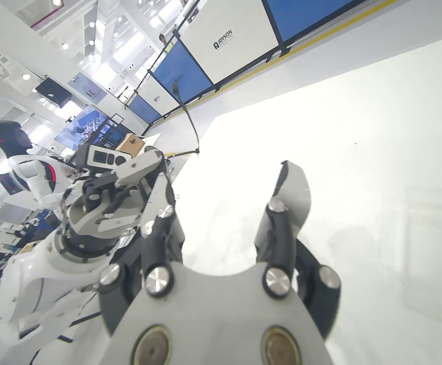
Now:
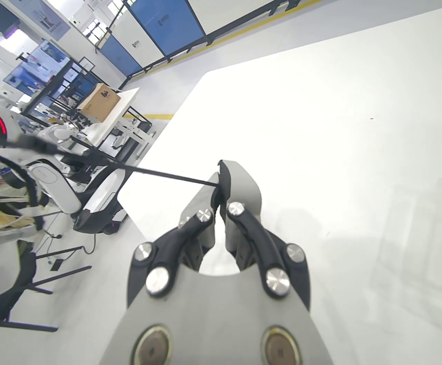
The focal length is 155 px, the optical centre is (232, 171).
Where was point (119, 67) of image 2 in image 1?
[143, 117]
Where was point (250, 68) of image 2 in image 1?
[253, 111]
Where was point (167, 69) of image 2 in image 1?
[182, 114]
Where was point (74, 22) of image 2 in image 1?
[109, 88]
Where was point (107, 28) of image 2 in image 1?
[135, 90]
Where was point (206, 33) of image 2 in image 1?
[214, 83]
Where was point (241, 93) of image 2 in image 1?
[247, 131]
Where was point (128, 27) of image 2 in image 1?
[150, 87]
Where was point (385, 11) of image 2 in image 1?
[369, 44]
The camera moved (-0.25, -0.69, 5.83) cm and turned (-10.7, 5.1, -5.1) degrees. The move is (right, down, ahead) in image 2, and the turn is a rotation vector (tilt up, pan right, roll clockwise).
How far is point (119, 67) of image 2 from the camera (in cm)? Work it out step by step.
In image 1: (143, 117)
Lens distortion: small
Without the rotation = (143, 117) rotated by (10.7, -5.1, 5.1) degrees = (121, 67)
Disparity in x = 121 - 119 = 2 px, too small to triangulate
Depth by eye ≈ 437.2 cm
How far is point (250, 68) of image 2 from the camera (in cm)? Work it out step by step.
In image 1: (253, 111)
Lens distortion: small
Without the rotation = (253, 111) rotated by (10.7, -5.1, 5.1) degrees = (247, 77)
Disparity in y = 77 - 68 = 9 px, too small to triangulate
Depth by eye ≈ 44.6 cm
